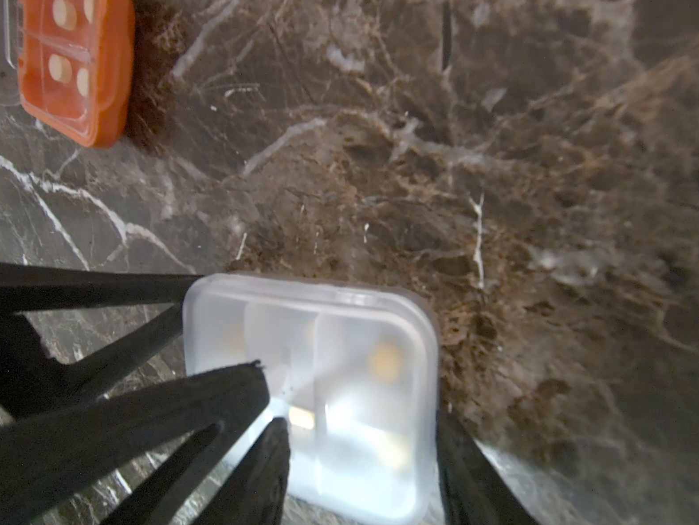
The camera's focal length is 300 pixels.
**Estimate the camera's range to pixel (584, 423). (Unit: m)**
I'd say 0.081 m.

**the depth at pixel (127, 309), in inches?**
6.8 in.

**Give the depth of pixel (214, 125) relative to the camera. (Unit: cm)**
Close to 12.5 cm.

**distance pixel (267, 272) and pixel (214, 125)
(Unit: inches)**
Somewhere around 2.4 in.

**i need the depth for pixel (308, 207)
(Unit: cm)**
Close to 11.0 cm.

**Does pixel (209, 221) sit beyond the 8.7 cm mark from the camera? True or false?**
True.

